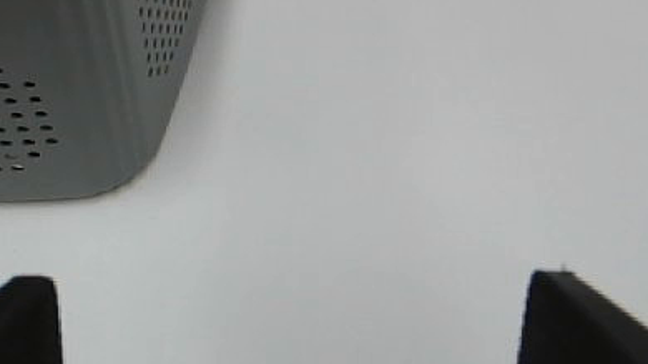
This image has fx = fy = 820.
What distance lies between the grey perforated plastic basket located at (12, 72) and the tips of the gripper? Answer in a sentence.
The distance from the fingertips to the grey perforated plastic basket located at (12, 72) is 25.2 centimetres.
